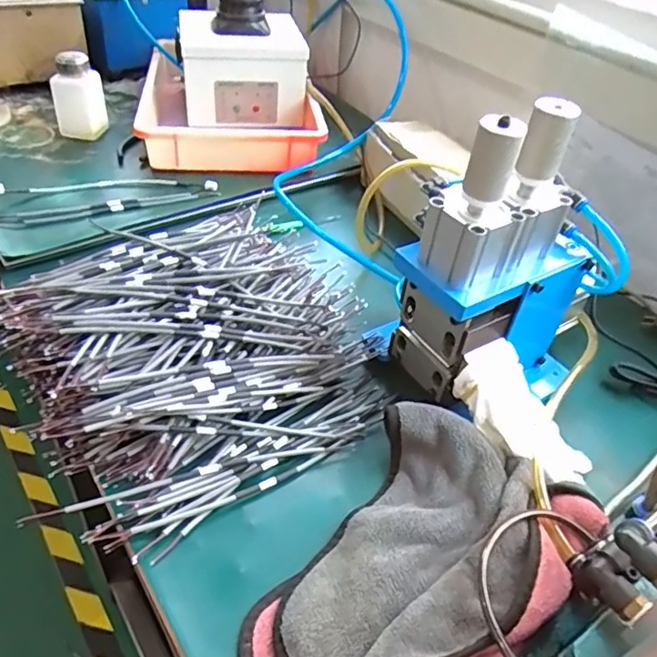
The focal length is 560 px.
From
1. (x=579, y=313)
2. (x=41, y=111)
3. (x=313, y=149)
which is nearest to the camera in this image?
(x=579, y=313)

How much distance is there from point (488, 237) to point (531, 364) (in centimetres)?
19.8

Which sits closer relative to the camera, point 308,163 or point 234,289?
point 234,289

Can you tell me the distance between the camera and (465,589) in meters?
0.355

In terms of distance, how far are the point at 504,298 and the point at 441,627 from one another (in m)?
0.232

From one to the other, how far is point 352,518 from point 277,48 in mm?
650

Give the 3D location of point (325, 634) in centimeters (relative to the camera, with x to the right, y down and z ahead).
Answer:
(-0.2, 18.8, 34.6)

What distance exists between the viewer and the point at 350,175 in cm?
80.2

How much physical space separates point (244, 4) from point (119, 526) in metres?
0.704

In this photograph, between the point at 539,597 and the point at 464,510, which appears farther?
the point at 464,510

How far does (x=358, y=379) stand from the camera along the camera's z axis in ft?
1.758

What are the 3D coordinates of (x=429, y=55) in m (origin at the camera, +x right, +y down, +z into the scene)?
(0.135, -0.365, 0.752)

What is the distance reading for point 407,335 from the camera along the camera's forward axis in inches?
20.27

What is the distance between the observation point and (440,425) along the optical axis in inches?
17.49

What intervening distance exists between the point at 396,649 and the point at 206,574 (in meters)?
0.141

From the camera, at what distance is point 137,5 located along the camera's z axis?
35.47 inches

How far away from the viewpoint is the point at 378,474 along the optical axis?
0.467 meters

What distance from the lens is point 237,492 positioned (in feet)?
1.424

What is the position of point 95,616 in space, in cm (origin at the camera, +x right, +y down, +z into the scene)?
(-43.0, 53.0, 103.9)

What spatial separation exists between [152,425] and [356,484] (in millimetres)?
168

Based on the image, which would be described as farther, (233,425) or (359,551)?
(233,425)

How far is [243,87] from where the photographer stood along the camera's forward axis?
799mm

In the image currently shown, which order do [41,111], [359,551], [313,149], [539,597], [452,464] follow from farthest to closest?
1. [41,111]
2. [313,149]
3. [452,464]
4. [359,551]
5. [539,597]
